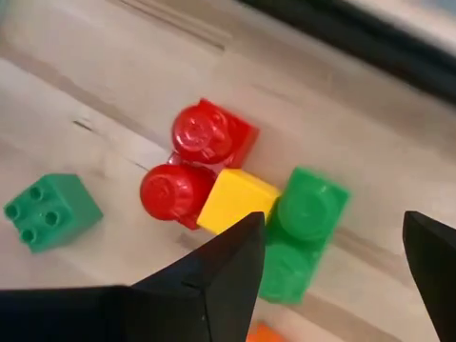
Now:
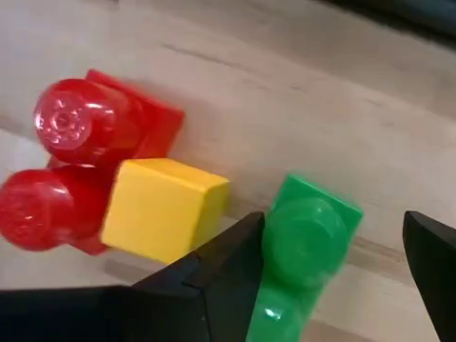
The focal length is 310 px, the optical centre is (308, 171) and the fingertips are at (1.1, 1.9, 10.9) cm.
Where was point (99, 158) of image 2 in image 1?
[208, 159]
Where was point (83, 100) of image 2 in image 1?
[207, 120]
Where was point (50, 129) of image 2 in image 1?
[185, 137]
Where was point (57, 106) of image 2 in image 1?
[190, 122]
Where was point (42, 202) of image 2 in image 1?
[172, 187]
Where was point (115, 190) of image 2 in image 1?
[214, 187]
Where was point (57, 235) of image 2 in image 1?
[175, 212]
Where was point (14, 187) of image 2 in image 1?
[157, 174]
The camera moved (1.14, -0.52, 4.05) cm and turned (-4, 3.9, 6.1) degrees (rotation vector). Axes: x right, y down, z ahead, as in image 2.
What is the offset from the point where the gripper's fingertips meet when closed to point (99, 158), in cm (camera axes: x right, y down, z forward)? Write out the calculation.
In image 1: (208, 159)
Lens distortion: small
Without the rotation = (208, 159) rotated by (4, -3.9, -6.1) degrees = (182, 149)
Parallax in x = 182 - 99 = 83 px
Pixels from centre = 182 - 308 = -126 px
Depth = (focal length × move right - pixels from centre × move ahead) / parallax = (310 × 1.14 - (-126) × 4.05) / 83 = (353.4 - (-510.3)) / 83 = 863.7 / 83 = 10.4 cm
Right of the camera = (x - centre x) × depth / focal length = (99 - 308) × 10.4 / 310 = -7.0 cm
Down from the camera = (y - centre y) × depth / focal length = (158 - 171) × 10.4 / 310 = -0.4 cm
From the fingertips = (right, down, depth) - fingertips = (-7.0, -0.4, 10.4) - (1.1, 1.9, 10.9) = (-8.1, -2.3, -0.5) cm
Would the fingertips close on that exact spot? no
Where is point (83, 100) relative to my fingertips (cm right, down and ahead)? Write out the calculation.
In image 1: (207, 120)
Lens distortion: small
Without the rotation = (207, 120) rotated by (4, -3.9, -6.1) degrees = (175, 109)
Parallax in x = 175 - 83 = 92 px
Pixels from centre = 175 - 308 = -133 px
Depth = (focal length × move right - pixels from centre × move ahead) / parallax = (310 × 1.14 - (-133) × 4.05) / 92 = (353.4 - (-538.65)) / 92 = 892.05 / 92 = 9.7 cm
Right of the camera ≈ -7.2 cm
Down from the camera ≈ -2.3 cm
From the fingertips = (right, down, depth) - fingertips = (-7.2, -2.3, 9.7) - (1.1, 1.9, 10.9) = (-8.3, -4.2, -1.2) cm
Would the fingertips close on that exact spot? no
